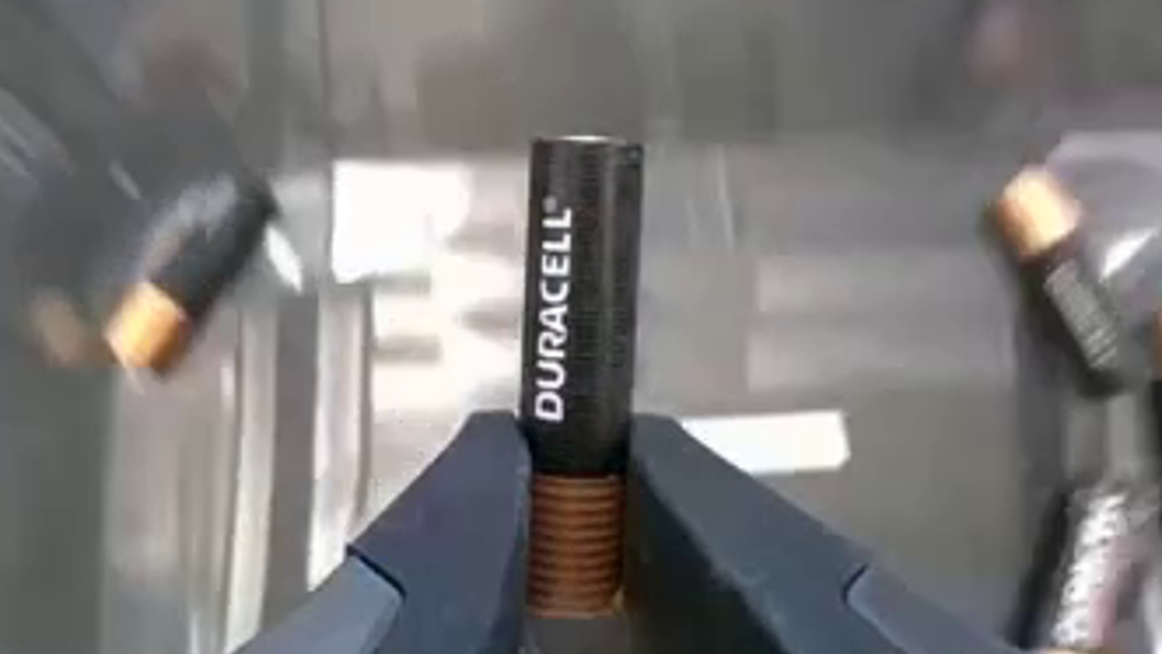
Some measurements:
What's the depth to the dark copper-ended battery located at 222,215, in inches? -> 8.7
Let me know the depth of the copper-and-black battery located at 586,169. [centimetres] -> 10.0
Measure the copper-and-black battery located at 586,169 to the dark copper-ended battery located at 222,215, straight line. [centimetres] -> 13.6
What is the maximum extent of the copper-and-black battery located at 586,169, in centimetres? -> 4.1
